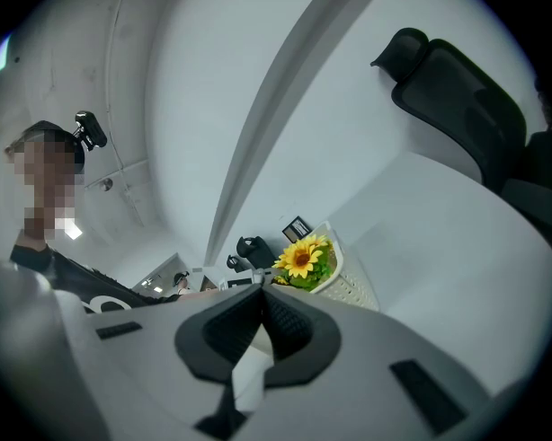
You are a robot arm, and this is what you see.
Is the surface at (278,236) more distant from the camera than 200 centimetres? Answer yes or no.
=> no
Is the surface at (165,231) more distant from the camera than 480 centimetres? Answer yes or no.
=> no
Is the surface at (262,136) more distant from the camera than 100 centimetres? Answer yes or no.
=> no
